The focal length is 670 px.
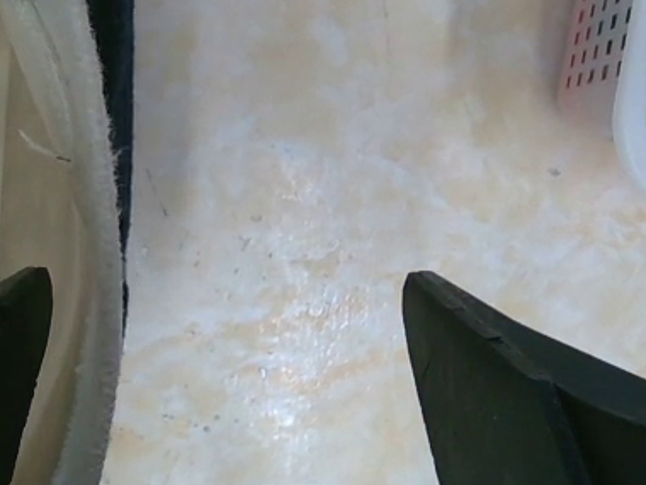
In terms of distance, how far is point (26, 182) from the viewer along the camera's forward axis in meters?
0.29

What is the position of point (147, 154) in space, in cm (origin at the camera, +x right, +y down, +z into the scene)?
(-8.3, -4.1, 30.4)

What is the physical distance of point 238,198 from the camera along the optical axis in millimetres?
319

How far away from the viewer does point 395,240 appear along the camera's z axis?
343mm

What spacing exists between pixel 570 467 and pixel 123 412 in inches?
10.89

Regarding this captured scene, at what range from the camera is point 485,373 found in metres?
0.11

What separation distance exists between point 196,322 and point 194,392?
35 mm

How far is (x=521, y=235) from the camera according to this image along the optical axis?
36.0cm

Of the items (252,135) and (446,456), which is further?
(252,135)

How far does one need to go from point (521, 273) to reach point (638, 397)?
0.28m

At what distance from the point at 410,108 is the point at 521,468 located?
25.6 centimetres

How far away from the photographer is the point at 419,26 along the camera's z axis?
32.6cm

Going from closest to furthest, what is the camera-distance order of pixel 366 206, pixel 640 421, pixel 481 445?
1. pixel 640 421
2. pixel 481 445
3. pixel 366 206

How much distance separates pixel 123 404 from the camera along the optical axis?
322mm

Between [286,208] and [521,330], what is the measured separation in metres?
0.22

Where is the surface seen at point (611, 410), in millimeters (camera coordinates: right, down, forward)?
(31, 18, 79)

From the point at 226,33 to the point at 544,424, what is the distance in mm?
257

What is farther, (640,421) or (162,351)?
(162,351)

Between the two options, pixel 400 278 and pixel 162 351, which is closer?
pixel 162 351

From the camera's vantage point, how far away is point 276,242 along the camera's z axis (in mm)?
327

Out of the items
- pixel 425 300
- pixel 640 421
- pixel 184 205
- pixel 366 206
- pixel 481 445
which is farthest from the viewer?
pixel 366 206

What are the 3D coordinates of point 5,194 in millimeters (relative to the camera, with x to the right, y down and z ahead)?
(-145, -21, 290)

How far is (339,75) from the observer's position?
12.63 inches
